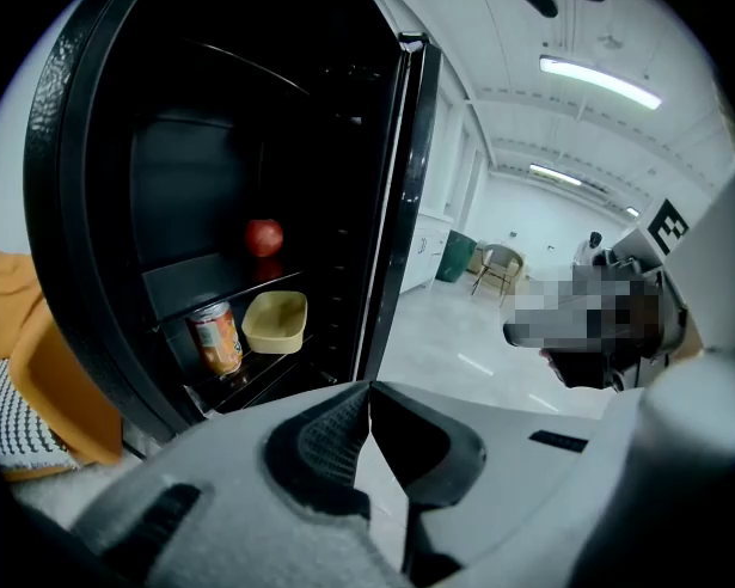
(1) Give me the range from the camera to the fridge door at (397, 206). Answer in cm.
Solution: It's 27.5 centimeters away.
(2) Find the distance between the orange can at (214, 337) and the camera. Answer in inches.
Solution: About 7.7 inches from the camera.
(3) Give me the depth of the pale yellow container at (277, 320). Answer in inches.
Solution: That's 14.5 inches.
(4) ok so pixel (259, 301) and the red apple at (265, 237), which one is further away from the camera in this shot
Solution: pixel (259, 301)
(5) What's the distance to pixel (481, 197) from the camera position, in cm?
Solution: About 388.9 centimeters from the camera.
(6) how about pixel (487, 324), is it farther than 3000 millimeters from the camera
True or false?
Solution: False
